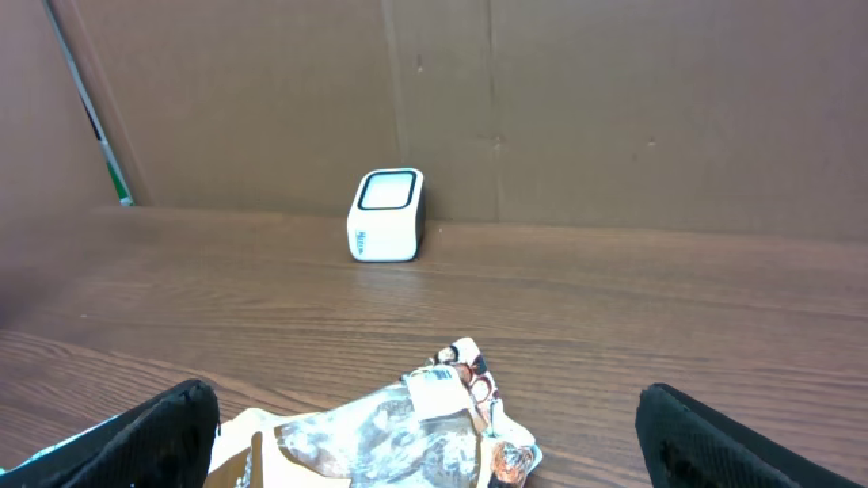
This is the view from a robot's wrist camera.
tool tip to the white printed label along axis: 17 cm
